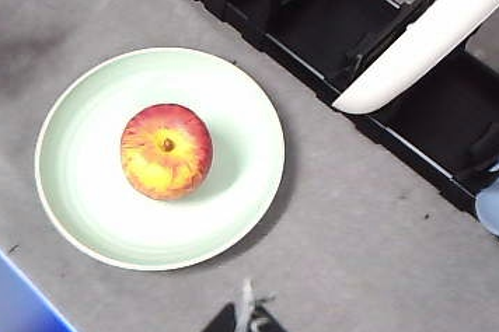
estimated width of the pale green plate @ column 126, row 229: 19.8 centimetres
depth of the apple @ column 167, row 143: 46.5 centimetres
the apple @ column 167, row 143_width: 6.7 centimetres
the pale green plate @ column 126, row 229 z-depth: 50.0 centimetres
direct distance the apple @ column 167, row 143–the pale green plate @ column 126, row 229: 8.2 centimetres
